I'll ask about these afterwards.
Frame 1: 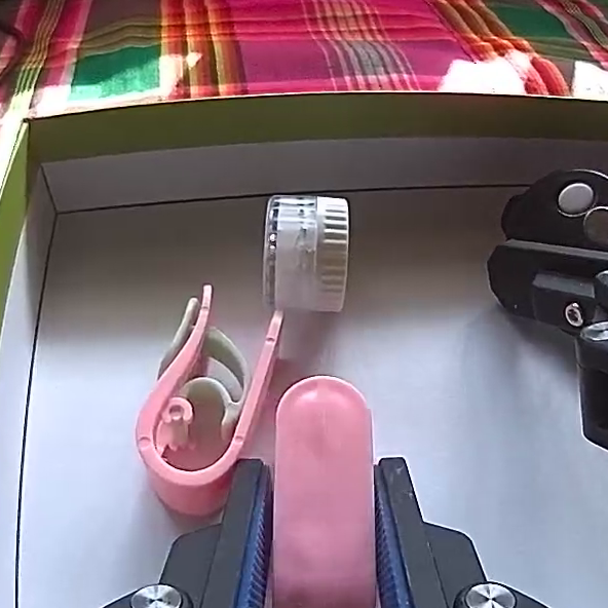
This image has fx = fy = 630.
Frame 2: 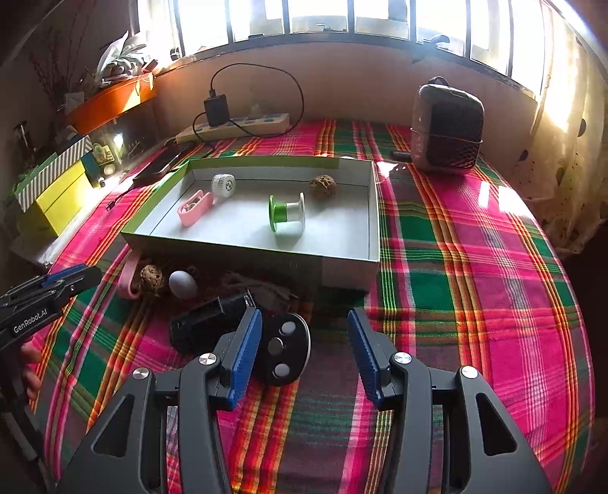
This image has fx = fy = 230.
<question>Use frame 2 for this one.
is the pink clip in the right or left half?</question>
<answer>Left</answer>
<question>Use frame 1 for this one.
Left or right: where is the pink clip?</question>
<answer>Left</answer>
